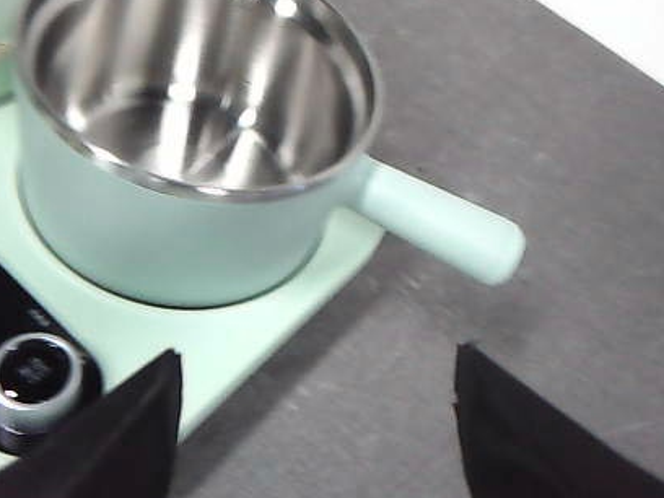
Find the distance between the spot at <534, 69> and the camera. (Unit: centimeters) Answer in JSON. -> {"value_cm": 63.3}
Work out whether the spot at <197, 389> or the spot at <101, 168> is the more distant one. Answer in JSON. -> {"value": "spot at <197, 389>"}
What's the depth of the spot at <65, 65> in this frame? (Unit: centimeters) Answer in JSON. -> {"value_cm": 32.0}
Need the farther of the spot at <572, 393> and the spot at <440, 230> from the camera. Answer in JSON. -> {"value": "spot at <572, 393>"}
